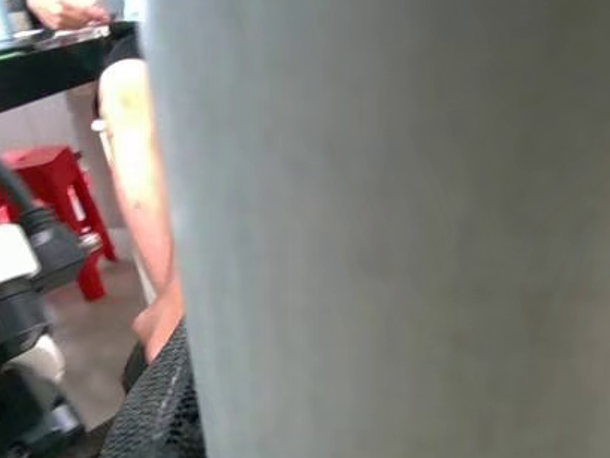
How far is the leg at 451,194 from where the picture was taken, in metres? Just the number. 0.051
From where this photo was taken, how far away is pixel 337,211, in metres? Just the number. 0.054
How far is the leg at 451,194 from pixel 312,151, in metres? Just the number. 0.013
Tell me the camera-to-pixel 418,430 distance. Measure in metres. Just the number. 0.059
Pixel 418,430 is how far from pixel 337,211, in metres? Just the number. 0.023
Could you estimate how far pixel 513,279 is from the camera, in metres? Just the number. 0.053
